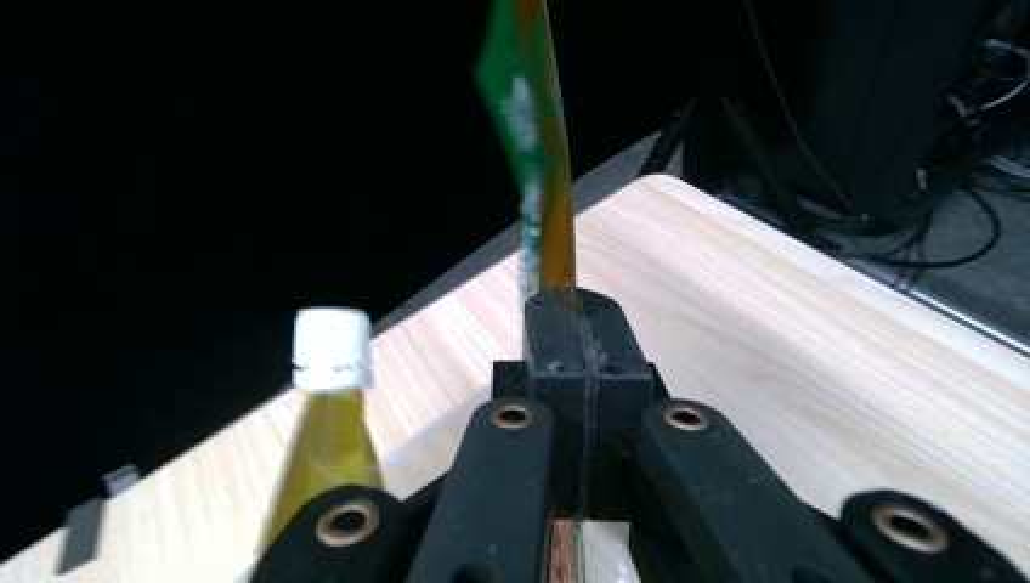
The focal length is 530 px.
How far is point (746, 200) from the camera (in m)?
1.41
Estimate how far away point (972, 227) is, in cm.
124.0
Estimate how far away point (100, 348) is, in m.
0.63
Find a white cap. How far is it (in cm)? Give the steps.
Position in the image: (331, 329)
Edges: (331, 307), (331, 389)
Size in the image = 389 - 307 = 82 px
Real size: about 2.3 cm
Depth = focal length * real size / size in the image = 530 * 2.3 / 82 = 14.9 cm
